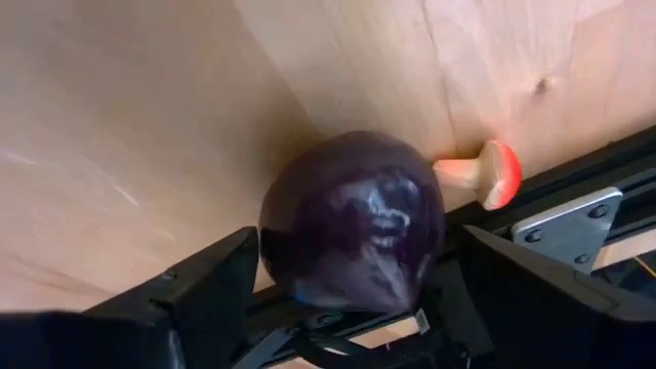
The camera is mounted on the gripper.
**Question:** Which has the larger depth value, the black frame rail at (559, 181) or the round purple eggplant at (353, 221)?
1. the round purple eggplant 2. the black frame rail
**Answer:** 2.

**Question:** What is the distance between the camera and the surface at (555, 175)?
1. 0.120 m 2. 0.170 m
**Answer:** 2.

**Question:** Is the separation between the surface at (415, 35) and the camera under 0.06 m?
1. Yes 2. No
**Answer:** 2.

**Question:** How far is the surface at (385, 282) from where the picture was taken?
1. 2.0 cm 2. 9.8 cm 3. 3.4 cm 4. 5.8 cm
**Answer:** 2.

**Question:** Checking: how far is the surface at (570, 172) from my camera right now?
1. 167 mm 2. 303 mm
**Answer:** 1.

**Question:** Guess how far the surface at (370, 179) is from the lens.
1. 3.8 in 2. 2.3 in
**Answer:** 1.

